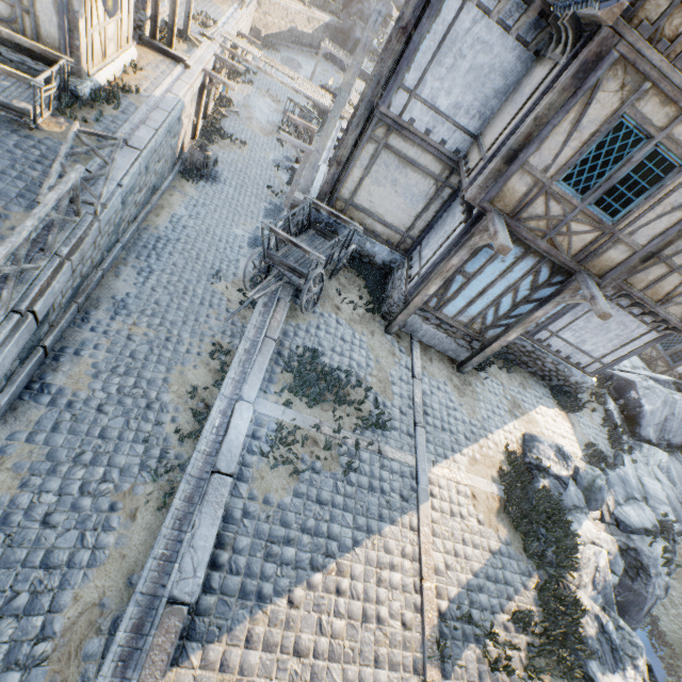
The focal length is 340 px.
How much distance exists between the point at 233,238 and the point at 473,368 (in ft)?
32.8

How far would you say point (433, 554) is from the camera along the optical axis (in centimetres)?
650

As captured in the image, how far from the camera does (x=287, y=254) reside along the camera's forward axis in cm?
895

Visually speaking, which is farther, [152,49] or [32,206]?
[152,49]

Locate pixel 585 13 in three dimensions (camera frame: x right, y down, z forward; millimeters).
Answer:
(3608, -4835, 5031)

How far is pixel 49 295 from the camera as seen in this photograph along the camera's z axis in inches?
238

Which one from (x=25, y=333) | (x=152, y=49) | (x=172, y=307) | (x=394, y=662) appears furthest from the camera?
(x=152, y=49)

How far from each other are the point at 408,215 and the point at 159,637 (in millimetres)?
10221

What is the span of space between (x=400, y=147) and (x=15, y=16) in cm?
990

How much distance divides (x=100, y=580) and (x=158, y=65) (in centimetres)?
1624

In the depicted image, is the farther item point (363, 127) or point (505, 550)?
point (363, 127)

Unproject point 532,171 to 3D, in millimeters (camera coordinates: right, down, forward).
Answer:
(3701, -3289, 6598)

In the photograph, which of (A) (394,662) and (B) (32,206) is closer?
(A) (394,662)

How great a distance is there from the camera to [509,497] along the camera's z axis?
817cm

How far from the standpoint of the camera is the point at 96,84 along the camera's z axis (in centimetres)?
982

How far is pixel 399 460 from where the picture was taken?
7402mm

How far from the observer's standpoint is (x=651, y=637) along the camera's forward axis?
20359mm

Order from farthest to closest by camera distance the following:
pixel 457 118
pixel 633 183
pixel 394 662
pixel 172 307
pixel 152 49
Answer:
pixel 152 49, pixel 172 307, pixel 457 118, pixel 633 183, pixel 394 662

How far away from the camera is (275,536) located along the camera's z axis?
5.43 metres

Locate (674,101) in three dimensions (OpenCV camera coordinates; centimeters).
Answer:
(541, -388, 554)

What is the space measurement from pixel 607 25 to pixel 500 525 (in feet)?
29.7

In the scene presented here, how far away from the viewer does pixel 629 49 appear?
523 centimetres

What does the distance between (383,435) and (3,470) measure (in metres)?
6.52
